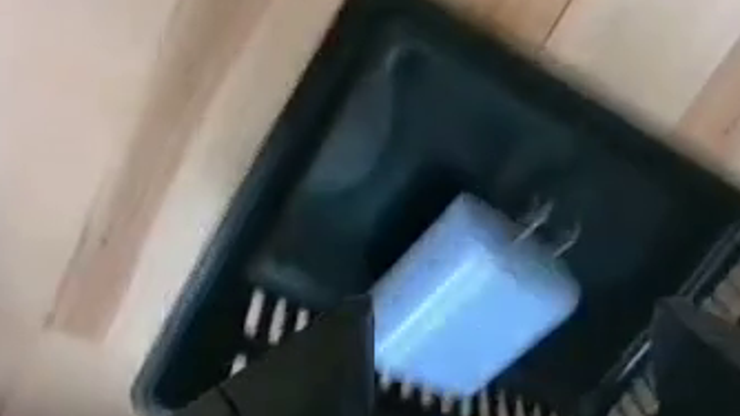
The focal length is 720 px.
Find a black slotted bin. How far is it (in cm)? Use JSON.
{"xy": [399, 21], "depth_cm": 15.6}
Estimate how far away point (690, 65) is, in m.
0.20
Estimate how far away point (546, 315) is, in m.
0.19
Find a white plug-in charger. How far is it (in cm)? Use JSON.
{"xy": [457, 290], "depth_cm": 18.1}
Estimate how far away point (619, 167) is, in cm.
19.8
